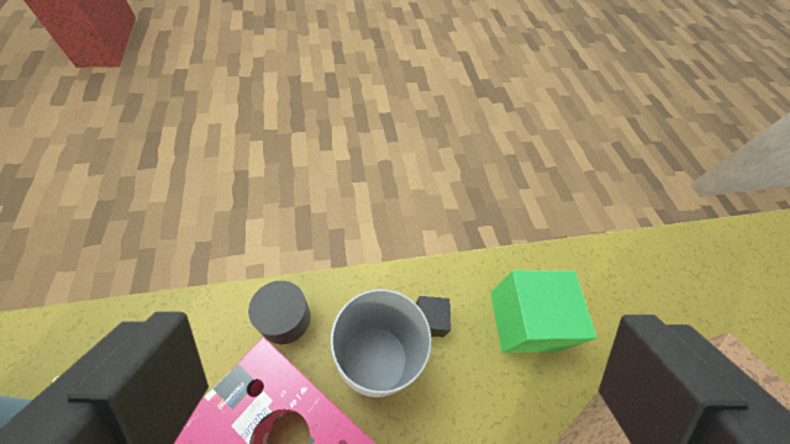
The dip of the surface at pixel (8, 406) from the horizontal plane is 87°.
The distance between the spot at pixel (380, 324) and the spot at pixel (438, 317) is 5 cm.
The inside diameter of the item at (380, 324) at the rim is 6 cm.
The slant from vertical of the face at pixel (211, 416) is 90°.
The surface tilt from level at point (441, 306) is 0°.
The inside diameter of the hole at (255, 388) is 1 cm.
